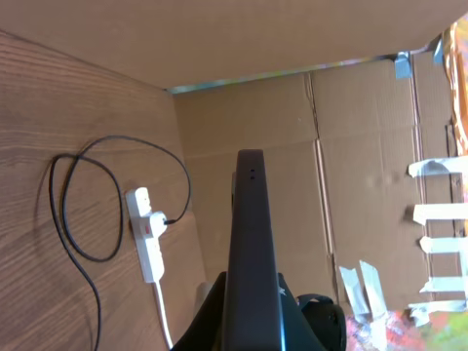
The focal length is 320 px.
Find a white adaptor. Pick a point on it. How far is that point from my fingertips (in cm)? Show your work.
Where the fingertips would meet: pixel (253, 288), depth ≈ 9.5 cm
White adaptor: pixel (148, 220), depth ≈ 65.3 cm
Ahead = object depth - fingertip depth = 65.3 - 9.5 = 55.8 cm
Right of the fingertips ≈ -22.1 cm
Down from the fingertips ≈ 5.9 cm
Distance = √(ahead² + right² + down²) = √(55.8² + (-22.1)² + 5.9²) = 60.3 cm
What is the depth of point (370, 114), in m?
0.97
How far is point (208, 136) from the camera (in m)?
1.04
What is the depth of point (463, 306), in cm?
102.3
